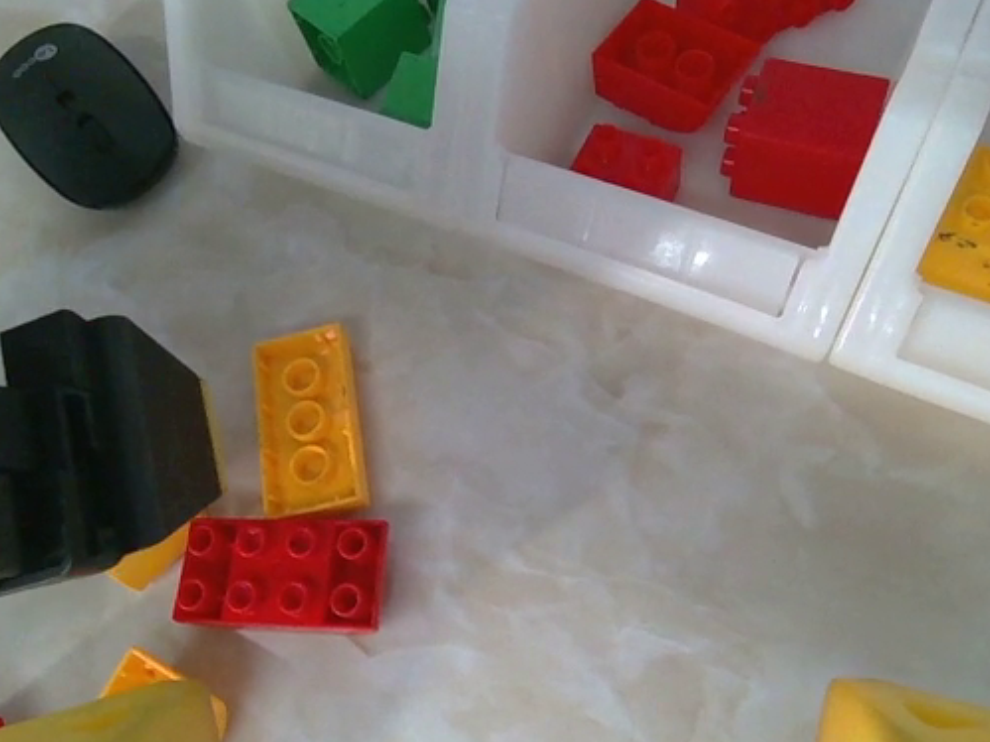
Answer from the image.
Packing a shelf left to right in the order shown in the photo, does the black mouse at 80,114 go in before or after the red lego at 665,64?
=> before
In a left-right flipped copy of this picture, which side would the black mouse at 80,114 be on relative to the red lego at 665,64, left or right?
=> right
